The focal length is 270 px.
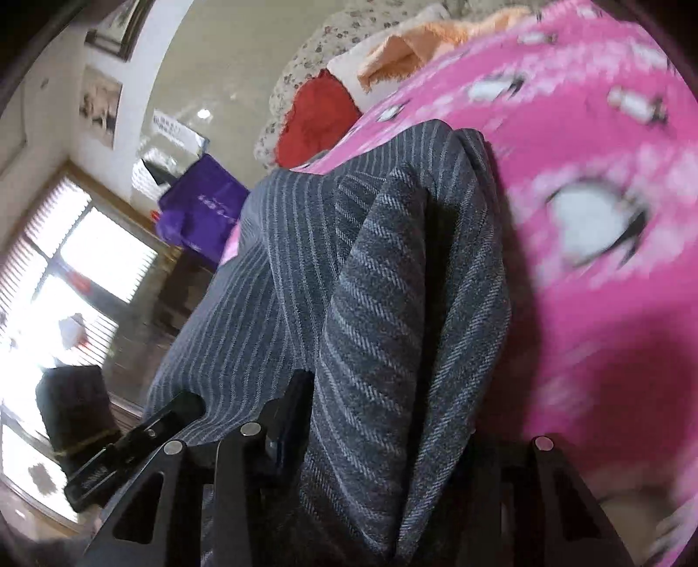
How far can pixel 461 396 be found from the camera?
67 millimetres

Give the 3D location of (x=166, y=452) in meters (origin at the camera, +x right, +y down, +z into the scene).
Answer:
(-0.059, 0.046, 0.062)

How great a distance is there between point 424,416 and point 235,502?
5.5 centimetres

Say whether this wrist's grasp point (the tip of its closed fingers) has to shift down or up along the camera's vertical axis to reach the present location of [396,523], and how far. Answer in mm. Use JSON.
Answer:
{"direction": "down", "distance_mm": 21}

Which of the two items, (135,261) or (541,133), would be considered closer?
(541,133)

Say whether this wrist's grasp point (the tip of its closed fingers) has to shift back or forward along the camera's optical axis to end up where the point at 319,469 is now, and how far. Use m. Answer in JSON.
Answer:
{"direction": "back", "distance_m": 0.062}

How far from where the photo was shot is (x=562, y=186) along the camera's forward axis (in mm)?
81

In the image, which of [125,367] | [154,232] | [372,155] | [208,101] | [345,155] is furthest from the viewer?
[154,232]

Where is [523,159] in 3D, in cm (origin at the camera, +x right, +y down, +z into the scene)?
(8.6, -7.4, 9.9)

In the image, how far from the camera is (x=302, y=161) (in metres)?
0.756

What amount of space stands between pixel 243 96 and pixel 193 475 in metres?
1.559

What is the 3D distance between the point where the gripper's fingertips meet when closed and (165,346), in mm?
2723

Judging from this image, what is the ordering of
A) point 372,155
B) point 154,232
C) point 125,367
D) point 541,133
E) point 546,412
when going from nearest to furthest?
point 546,412 → point 541,133 → point 372,155 → point 125,367 → point 154,232

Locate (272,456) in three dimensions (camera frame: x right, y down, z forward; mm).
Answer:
(-24, 46, 72)

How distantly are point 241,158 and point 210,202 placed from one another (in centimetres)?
94.1

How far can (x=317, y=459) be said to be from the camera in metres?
0.069

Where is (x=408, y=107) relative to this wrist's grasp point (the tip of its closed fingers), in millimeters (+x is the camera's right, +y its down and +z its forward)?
(49, -214, 56)

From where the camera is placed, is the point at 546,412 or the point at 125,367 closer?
the point at 546,412

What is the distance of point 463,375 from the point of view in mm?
68

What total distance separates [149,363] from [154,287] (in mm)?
744

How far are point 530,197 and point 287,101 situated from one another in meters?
1.023

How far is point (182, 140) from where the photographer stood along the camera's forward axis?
125.6 centimetres

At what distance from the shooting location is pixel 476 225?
0.084m

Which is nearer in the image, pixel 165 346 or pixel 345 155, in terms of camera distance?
pixel 345 155

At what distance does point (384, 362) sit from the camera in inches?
2.73

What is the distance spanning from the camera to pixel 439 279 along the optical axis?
0.086 meters

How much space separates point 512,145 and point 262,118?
1461 mm
